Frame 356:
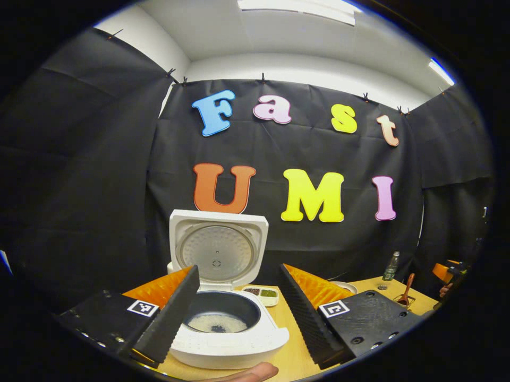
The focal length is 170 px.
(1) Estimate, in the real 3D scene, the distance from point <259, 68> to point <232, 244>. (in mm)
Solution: about 1350 mm
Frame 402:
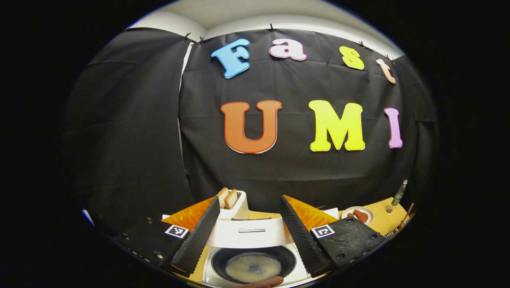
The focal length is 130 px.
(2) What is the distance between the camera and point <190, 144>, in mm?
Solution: about 653 mm
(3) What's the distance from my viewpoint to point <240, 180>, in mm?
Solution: about 650 mm
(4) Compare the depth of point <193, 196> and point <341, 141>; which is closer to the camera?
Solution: point <341, 141>
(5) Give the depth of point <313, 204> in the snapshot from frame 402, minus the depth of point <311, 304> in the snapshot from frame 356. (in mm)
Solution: 532 mm
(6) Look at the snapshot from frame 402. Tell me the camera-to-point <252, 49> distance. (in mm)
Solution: about 566 mm
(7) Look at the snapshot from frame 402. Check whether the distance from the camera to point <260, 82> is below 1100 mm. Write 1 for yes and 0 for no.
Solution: 1
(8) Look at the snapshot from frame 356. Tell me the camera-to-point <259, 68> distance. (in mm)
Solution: about 971 mm
